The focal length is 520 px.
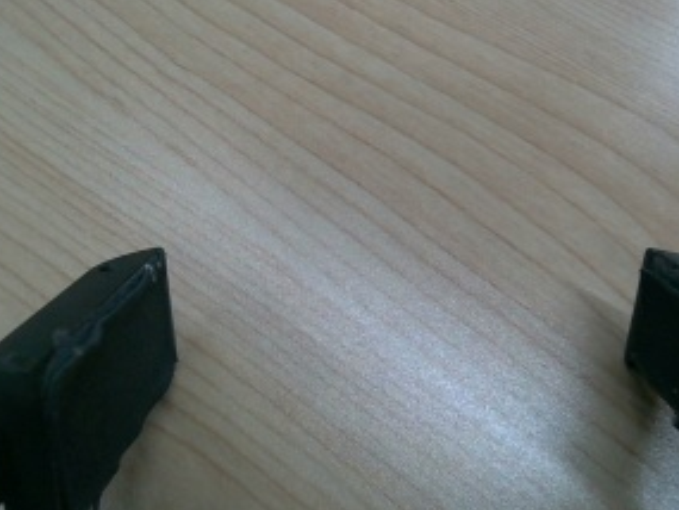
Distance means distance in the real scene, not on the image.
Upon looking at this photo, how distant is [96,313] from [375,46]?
0.103 metres

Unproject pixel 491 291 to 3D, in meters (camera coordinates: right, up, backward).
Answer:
(0.031, -0.008, -0.106)

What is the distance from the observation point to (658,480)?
90 mm

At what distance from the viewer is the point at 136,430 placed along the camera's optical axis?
0.077 metres

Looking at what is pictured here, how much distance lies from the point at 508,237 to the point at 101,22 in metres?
0.125

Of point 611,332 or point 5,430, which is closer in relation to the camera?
point 5,430

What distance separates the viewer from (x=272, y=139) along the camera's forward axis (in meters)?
0.125

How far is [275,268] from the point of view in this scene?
0.110 metres

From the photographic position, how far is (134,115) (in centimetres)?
12.9

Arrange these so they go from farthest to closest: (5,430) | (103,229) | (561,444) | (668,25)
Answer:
(668,25), (103,229), (561,444), (5,430)

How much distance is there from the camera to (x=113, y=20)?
0.145 m

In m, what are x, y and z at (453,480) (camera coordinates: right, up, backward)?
(0.020, -0.039, -0.091)

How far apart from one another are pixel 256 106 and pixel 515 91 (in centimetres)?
6.6

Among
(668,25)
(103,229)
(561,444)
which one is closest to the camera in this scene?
(561,444)

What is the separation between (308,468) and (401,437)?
0.057ft

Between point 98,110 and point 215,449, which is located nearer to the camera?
point 215,449

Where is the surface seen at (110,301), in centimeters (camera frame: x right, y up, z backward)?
(-3.0, -0.6, -7.0)

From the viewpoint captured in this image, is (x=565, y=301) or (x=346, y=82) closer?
(x=565, y=301)

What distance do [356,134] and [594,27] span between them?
0.076 meters

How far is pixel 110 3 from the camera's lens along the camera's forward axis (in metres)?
0.148

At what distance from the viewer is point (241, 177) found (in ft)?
0.394

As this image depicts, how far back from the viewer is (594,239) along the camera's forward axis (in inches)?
4.34

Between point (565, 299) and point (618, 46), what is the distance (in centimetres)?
7.7
